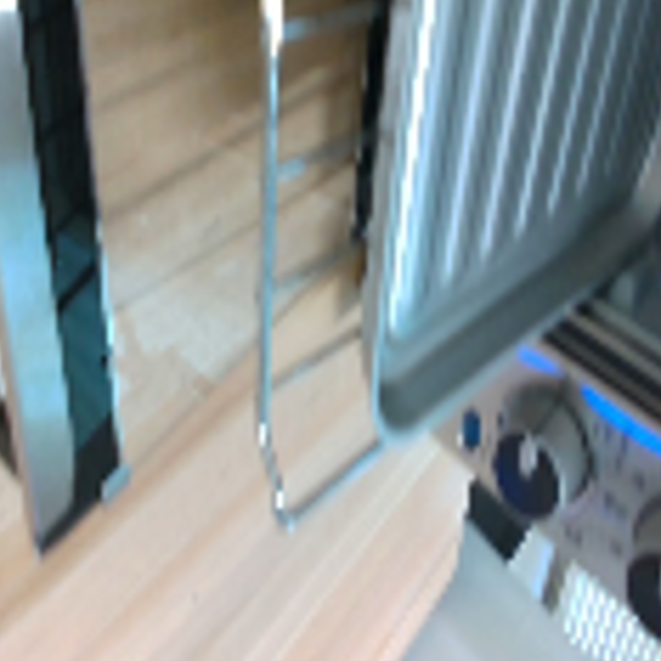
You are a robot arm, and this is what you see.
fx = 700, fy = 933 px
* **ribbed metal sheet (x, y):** <533, 166>
